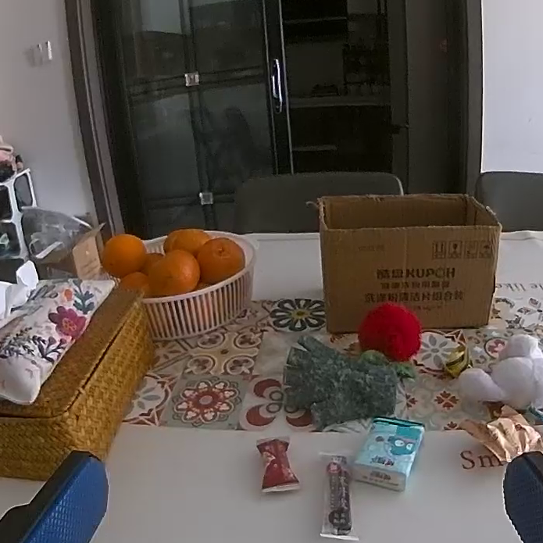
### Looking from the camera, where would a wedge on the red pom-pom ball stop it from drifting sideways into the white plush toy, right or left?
Right.

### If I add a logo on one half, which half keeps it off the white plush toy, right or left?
Left.

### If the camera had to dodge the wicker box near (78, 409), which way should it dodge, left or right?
Right.

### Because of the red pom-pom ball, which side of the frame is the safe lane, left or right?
Left.

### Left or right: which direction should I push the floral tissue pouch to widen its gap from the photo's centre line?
Left.

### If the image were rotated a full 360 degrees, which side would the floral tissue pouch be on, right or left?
Left.

